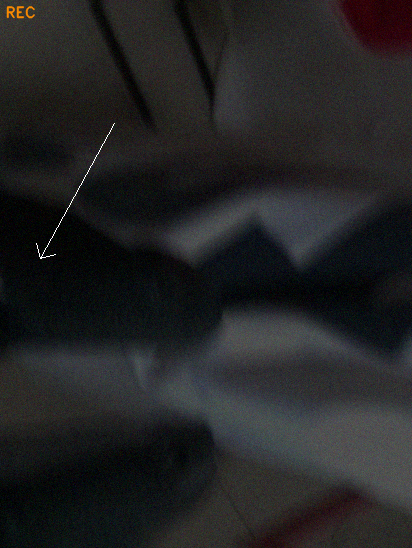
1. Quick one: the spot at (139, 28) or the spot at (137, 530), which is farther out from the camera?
The spot at (139, 28).
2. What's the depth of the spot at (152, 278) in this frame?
7.6 cm.
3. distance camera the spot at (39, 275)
Approximately 6.3 cm.
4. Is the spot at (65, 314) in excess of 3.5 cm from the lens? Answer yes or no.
yes
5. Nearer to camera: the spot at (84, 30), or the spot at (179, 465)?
I'd say the spot at (179, 465).
